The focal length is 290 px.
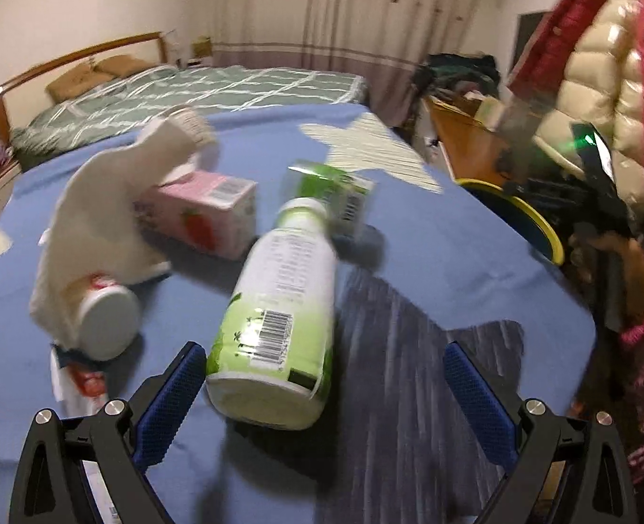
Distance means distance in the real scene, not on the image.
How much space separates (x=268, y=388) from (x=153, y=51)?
10.612 feet

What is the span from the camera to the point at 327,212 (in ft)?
0.714

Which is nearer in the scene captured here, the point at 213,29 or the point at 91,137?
the point at 91,137

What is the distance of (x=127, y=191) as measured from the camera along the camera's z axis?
0.558 feet

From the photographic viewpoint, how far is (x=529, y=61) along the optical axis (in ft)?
1.656

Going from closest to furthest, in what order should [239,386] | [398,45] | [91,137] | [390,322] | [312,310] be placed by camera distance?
1. [239,386]
2. [312,310]
3. [390,322]
4. [91,137]
5. [398,45]

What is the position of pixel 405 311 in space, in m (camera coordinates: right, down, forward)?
(0.058, 0.034, 0.197)

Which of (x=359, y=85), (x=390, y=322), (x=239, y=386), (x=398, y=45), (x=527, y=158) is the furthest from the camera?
(x=398, y=45)

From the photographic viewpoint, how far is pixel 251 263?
0.485ft

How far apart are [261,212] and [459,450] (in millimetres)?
241

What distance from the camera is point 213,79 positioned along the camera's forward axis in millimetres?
1562

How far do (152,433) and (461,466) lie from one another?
0.504 feet

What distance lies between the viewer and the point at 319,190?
8.46 inches

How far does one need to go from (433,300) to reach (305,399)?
5.50 inches

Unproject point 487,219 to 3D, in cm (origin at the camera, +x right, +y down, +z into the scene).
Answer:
(19.8, -5.2, 30.7)

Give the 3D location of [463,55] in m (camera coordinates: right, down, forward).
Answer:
(1.379, -2.010, 2.055)

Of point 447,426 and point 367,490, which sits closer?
point 367,490

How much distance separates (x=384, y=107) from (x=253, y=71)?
144.9cm

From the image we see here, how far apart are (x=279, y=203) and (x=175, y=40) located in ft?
11.102

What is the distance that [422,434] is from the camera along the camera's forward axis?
13.4 cm

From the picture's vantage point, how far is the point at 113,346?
0.135 m

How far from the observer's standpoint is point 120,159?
0.480 feet

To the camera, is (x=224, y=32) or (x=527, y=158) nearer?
(x=527, y=158)
